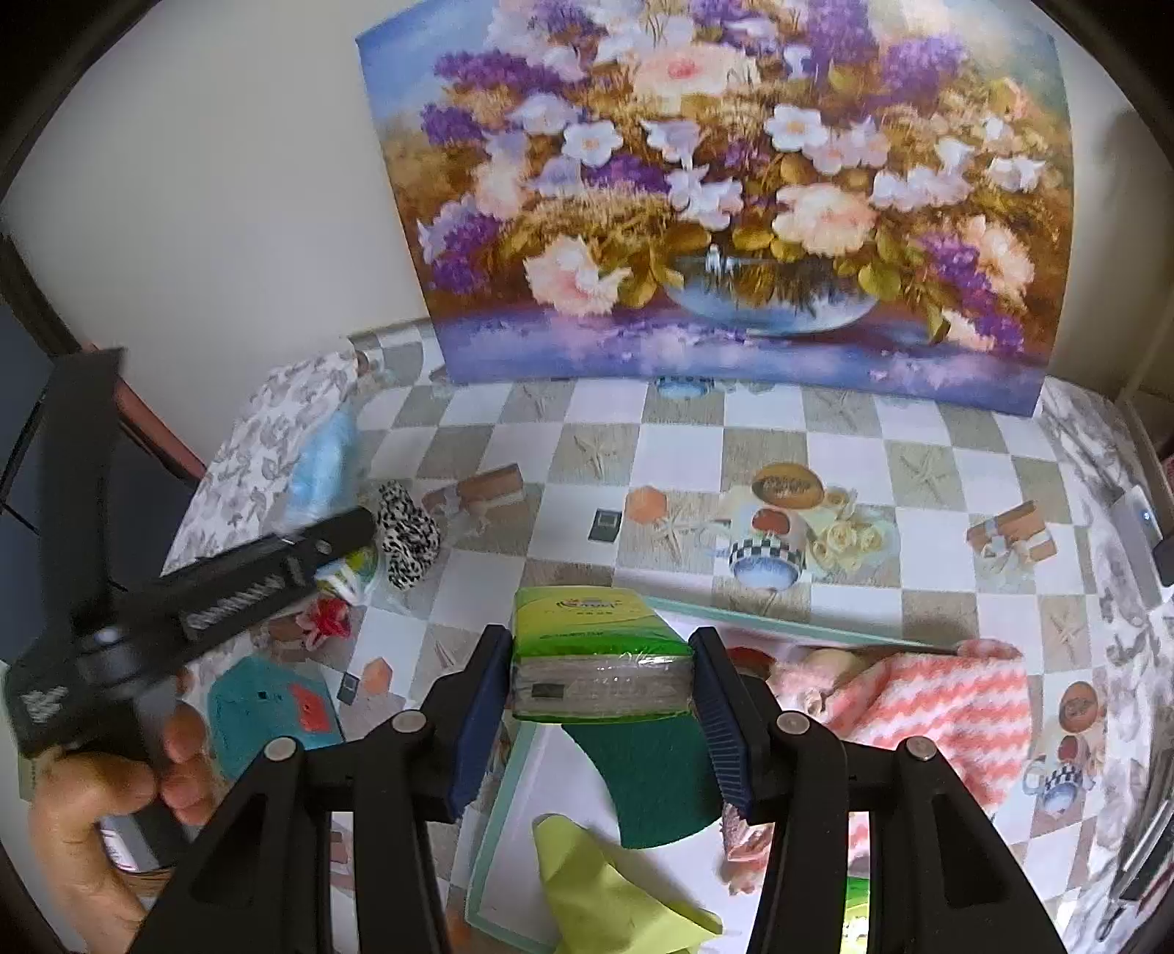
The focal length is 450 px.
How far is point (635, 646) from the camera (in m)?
0.108
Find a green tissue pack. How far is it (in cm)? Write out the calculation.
Pixel: (593, 654)
Opposite edges: (513, 654), (691, 654)
Size in pixels = 691 - 513 = 178 px
Real size ≈ 4.4 cm
Depth = focal length · real size / size in pixels = 450 · 4.4 / 178 = 11.1 cm
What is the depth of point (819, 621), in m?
0.254
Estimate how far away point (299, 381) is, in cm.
55.9
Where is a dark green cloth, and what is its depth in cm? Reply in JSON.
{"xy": [654, 766], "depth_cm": 21.0}
